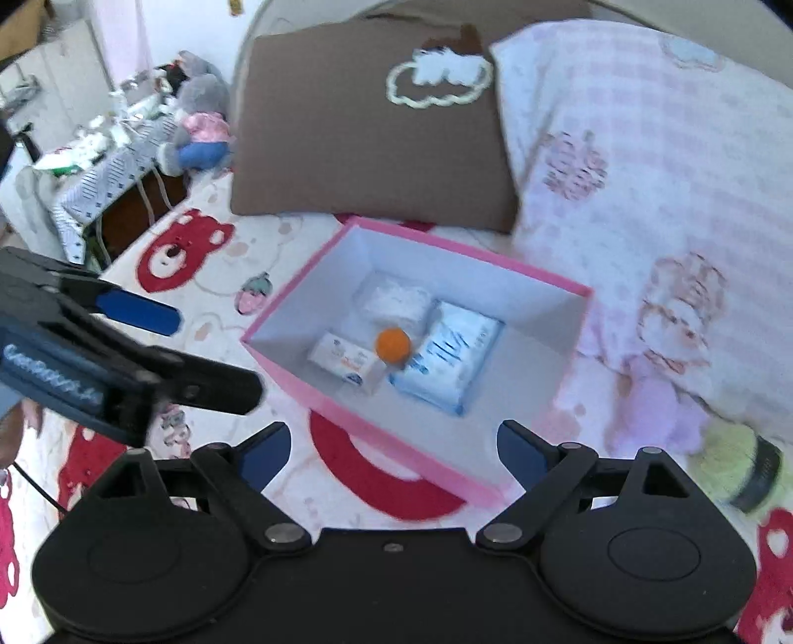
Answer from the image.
shallower of the pink box at (540,307) and the brown pillow at (323,137) - the pink box
direct distance the brown pillow at (323,137)–the orange egg-shaped sponge at (392,345) - 36.0 centimetres
object width the orange egg-shaped sponge at (392,345) - 3.9 centimetres
viewer distance to the purple plush toy at (656,416) - 29.1 centimetres
